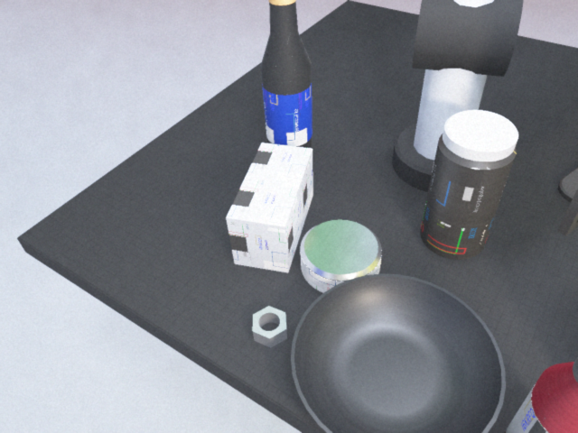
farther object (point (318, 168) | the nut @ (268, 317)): point (318, 168)
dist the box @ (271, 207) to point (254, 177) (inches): 2
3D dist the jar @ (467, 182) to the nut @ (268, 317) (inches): 9
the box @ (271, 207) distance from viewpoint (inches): 20
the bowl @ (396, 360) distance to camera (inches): 18
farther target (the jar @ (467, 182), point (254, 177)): point (254, 177)
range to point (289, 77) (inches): 22
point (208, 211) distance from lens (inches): 24
